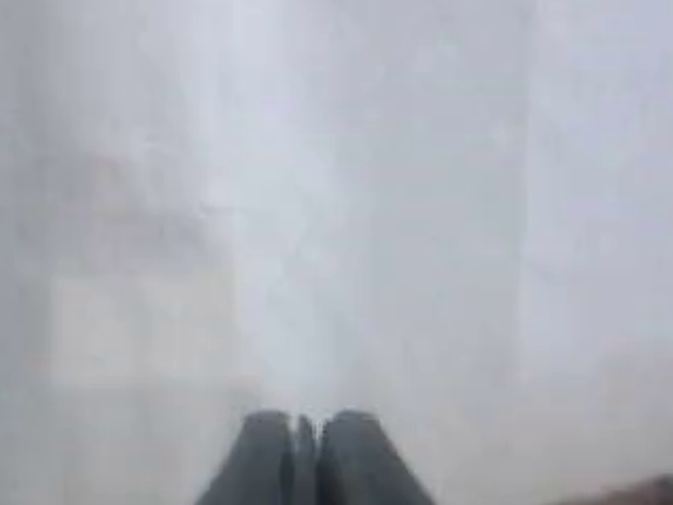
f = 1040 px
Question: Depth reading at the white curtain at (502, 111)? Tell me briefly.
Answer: In this image, the depth of the white curtain at (502, 111) is roughly 69.6 centimetres.

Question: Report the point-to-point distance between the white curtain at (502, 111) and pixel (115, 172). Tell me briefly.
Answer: From the white curtain at (502, 111) to pixel (115, 172) it is 25.6 centimetres.

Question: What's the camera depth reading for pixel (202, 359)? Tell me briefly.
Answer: Along the camera's viewing axis, pixel (202, 359) is 66.5 centimetres out.

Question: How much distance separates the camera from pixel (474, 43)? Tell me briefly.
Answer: Relative to the camera, pixel (474, 43) sits at a depth of 69.4 centimetres.

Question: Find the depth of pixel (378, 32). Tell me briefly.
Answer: Measured from the camera, pixel (378, 32) is 68.8 centimetres away.

